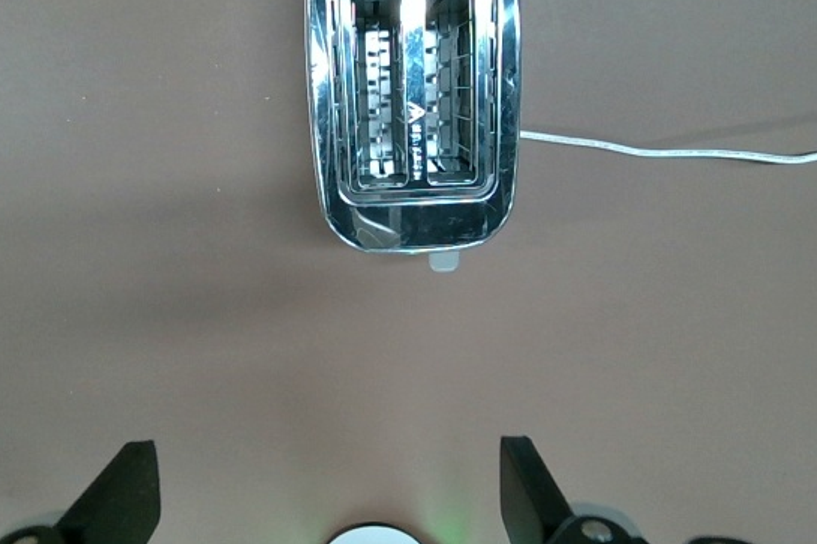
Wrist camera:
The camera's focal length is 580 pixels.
Is the cream toaster on the gripper's right or left side?
Right.
would 18 cm of forward travel leave the gripper short of the cream toaster
Reply YES or NO.
YES.
Vertically, in the tool's frame, how far is it from the tool tip's line to the cream toaster? No need to be exact.
13 cm up.
